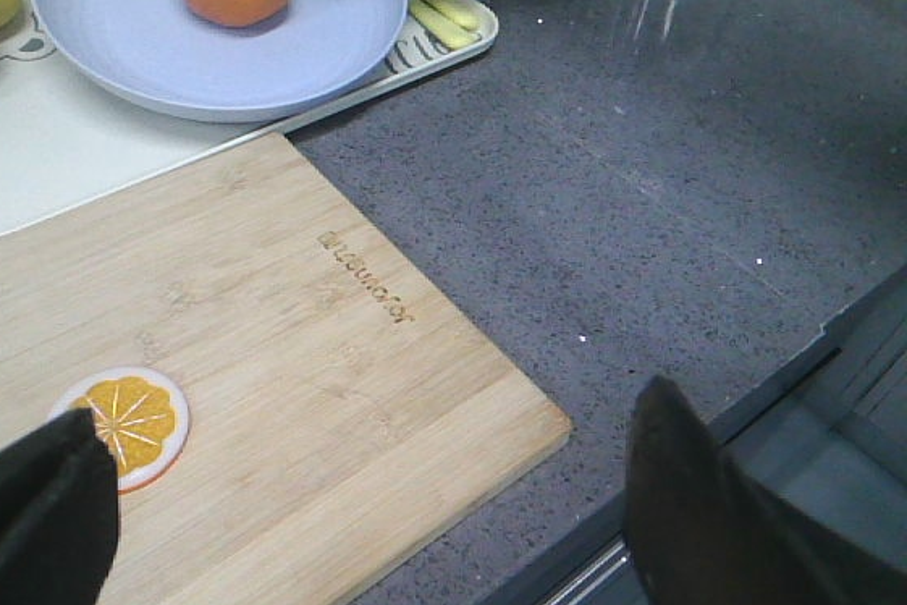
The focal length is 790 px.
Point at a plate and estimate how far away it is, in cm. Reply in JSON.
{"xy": [110, 7], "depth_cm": 54.8}
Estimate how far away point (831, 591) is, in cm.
7.0
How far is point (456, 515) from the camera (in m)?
0.313
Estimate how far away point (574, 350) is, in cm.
38.2
